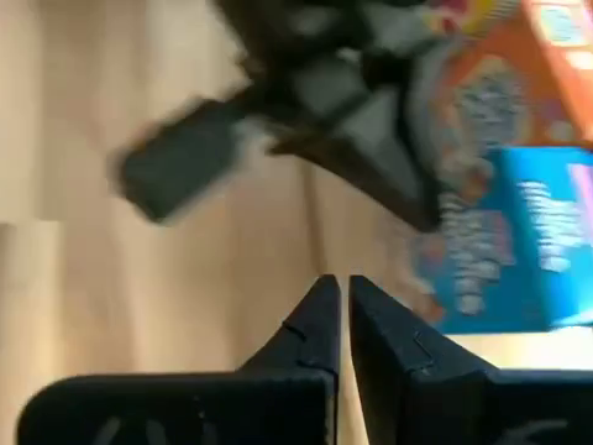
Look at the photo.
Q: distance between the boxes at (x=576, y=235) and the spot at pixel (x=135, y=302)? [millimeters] roughly 239 mm
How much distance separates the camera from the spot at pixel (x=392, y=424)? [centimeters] roughly 6.7 cm
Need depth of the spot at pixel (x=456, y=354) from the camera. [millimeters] roughly 63 mm
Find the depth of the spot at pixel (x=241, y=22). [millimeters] roughly 133 mm
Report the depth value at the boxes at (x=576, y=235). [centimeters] roughly 14.8 cm
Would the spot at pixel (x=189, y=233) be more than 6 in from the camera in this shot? yes
